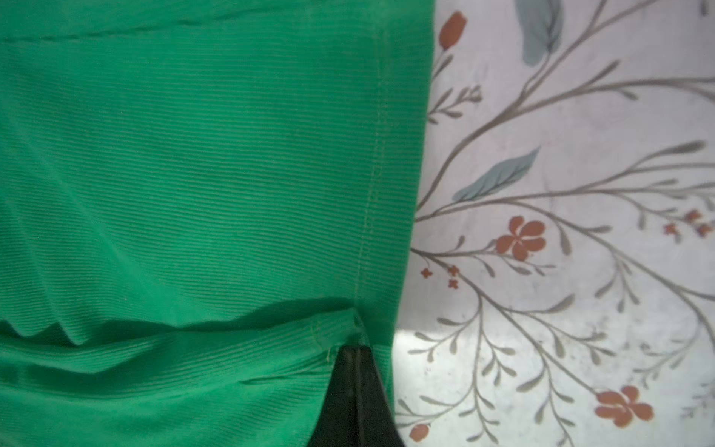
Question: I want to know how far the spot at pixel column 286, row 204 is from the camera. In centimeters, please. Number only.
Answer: 9.4

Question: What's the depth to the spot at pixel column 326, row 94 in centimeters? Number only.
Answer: 8.4

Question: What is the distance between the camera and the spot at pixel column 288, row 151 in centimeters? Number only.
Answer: 8.9

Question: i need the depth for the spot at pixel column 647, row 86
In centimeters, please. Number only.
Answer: 7.4

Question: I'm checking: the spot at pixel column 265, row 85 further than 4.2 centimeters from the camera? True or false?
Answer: true

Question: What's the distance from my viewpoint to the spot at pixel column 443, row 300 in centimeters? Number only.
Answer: 10.1

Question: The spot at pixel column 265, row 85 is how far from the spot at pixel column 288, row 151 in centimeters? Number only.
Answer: 2.1

